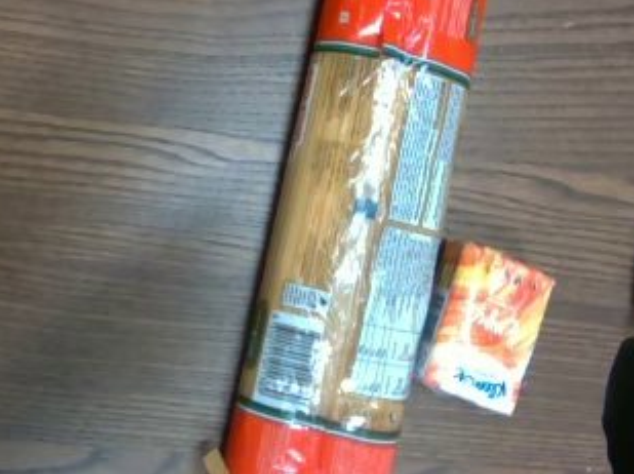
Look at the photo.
open gripper how much for the small orange packet @ (493, 292), in centimetres? Leave out the unit.
Answer:
5.6
